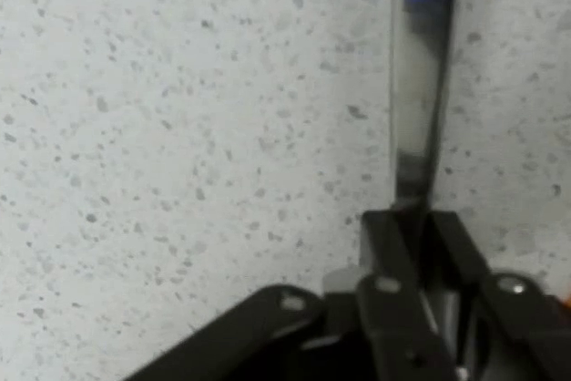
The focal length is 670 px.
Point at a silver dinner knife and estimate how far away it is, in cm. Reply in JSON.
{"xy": [423, 31], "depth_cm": 15.2}
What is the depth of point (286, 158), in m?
0.177
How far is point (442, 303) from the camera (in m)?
0.154
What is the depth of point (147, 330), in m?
0.201
